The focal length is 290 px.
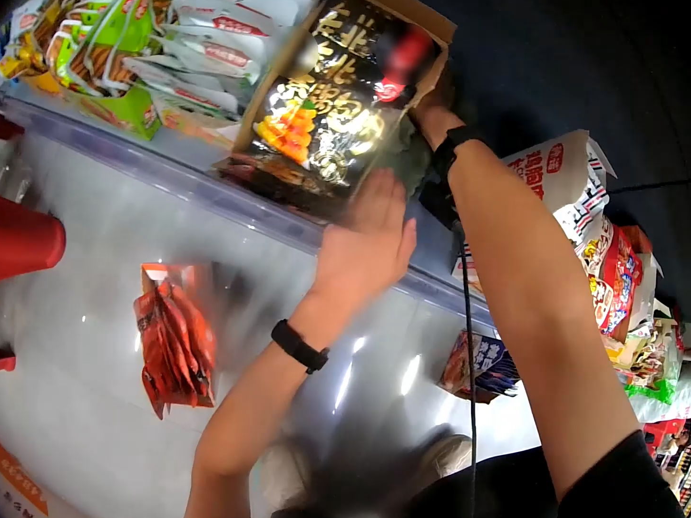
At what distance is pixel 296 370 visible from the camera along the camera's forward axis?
0.282 meters

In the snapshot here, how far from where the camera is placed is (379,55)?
0.216m

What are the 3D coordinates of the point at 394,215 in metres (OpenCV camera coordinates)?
(0.051, -0.046, 0.306)

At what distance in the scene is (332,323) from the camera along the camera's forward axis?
29.8 centimetres

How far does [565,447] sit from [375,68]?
0.316m

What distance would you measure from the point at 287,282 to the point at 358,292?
7.29 inches

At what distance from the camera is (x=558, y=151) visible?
0.265 meters

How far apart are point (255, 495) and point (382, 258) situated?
483 millimetres

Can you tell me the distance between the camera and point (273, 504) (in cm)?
37.7

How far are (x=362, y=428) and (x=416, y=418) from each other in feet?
0.381

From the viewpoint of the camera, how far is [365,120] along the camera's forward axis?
227 mm

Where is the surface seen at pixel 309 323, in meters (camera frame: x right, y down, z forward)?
(-0.037, 0.064, 0.291)

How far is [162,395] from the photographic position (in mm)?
268

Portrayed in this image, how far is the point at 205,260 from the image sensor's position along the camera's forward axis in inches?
17.46

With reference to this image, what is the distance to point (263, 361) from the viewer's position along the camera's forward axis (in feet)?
0.906

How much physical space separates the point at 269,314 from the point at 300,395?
155mm

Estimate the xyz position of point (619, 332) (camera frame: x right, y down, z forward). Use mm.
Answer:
(541, 142, 376)
